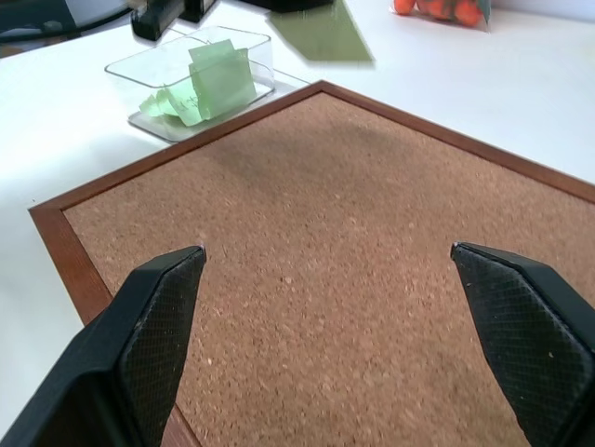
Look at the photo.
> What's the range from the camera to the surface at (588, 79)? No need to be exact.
15 inches
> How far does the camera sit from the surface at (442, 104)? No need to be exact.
14 inches
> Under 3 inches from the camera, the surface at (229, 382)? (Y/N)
N
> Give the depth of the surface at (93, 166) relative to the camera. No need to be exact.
13 inches
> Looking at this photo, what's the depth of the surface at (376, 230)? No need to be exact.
9 inches
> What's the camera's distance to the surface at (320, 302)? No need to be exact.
7 inches
